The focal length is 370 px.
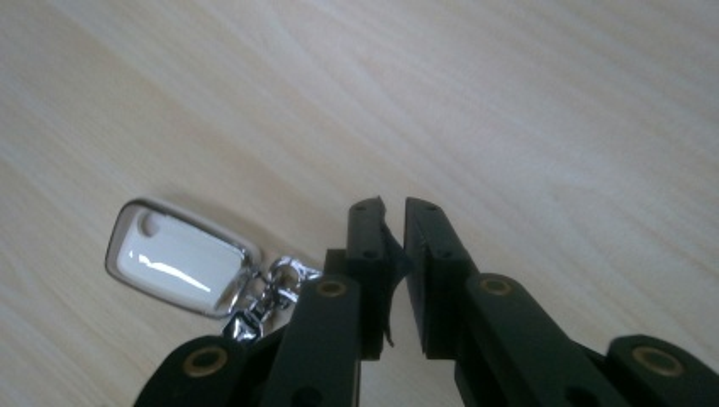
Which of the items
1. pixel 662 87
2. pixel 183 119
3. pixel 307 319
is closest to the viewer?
pixel 307 319

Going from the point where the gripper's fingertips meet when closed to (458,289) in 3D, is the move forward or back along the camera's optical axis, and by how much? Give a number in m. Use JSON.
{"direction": "back", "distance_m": 0.037}

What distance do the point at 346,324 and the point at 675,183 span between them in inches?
6.17

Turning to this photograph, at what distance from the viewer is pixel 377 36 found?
0.165 metres

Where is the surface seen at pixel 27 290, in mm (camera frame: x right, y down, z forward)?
(-174, 46, 193)

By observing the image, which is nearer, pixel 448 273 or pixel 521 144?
pixel 448 273

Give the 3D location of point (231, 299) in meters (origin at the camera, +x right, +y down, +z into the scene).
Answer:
(-0.058, 0.044, 0.167)

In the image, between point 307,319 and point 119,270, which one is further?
point 119,270

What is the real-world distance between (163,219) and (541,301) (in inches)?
6.76

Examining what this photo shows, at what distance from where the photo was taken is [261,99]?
0.174 meters

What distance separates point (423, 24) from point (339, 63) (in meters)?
0.040

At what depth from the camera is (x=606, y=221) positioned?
0.493 feet

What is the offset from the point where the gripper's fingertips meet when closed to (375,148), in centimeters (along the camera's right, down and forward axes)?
(-0.1, -3.1, 5.3)

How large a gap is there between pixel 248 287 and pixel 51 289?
0.367ft

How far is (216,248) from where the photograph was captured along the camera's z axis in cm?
16.3

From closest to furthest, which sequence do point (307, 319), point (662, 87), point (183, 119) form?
1. point (307, 319)
2. point (662, 87)
3. point (183, 119)

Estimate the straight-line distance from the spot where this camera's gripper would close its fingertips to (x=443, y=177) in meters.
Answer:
0.058

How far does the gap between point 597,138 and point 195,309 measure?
0.631 feet

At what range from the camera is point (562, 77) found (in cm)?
15.3

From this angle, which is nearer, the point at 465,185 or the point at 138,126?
the point at 465,185

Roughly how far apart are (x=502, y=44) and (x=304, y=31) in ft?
0.291

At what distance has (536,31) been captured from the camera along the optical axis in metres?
0.155

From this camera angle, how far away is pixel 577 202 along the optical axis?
0.152 meters

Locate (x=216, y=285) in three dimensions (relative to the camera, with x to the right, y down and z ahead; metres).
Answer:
(-0.064, 0.037, 0.164)

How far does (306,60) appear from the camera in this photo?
17.0 cm

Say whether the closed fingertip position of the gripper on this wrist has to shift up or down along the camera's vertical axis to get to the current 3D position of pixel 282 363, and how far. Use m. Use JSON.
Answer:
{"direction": "down", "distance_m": 0.017}

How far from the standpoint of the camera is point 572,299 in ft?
0.499
